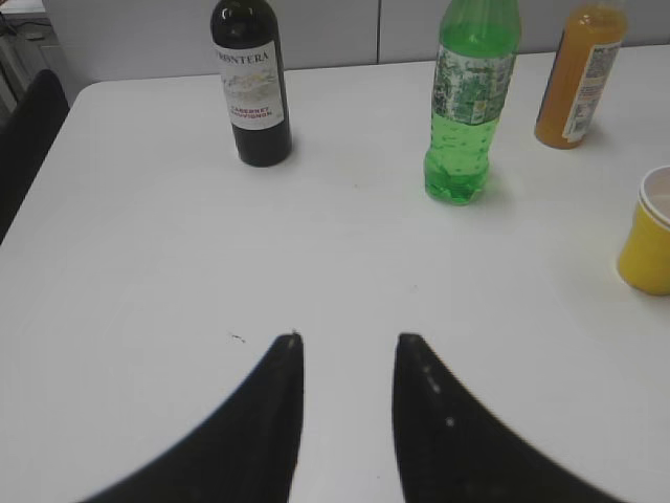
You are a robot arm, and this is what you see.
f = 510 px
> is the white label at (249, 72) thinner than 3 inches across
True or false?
True
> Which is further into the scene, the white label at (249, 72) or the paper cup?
The white label
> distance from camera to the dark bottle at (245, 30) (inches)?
17.9 inches
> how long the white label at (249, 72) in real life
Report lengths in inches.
3.2 inches
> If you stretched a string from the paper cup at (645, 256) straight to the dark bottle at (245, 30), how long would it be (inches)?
15.0 inches
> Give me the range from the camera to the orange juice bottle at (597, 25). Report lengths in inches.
18.5 inches
